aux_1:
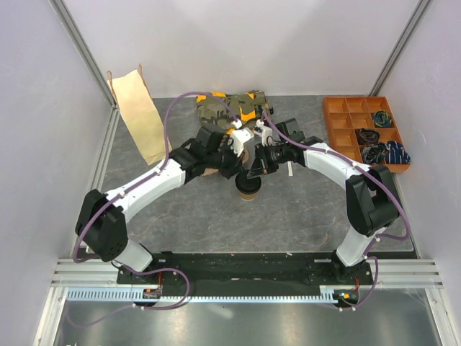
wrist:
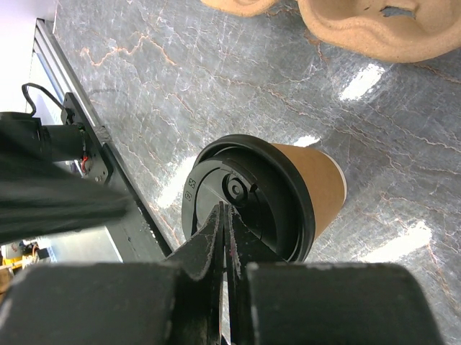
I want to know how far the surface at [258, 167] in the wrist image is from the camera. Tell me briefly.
Roughly 13.7 cm from the viewpoint.
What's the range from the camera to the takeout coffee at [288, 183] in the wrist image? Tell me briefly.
Roughly 13.4 cm from the viewpoint.
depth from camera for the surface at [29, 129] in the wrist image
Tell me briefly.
Close to 42.1 cm.
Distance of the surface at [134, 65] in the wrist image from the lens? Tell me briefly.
37.6 cm or so.
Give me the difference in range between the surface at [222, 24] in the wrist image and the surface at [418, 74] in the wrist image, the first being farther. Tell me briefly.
About 9.5 cm.
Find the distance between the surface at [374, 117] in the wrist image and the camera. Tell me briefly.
It's about 19.4 cm away.
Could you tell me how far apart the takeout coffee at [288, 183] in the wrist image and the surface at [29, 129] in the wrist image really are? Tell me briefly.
They're about 44.4 cm apart.
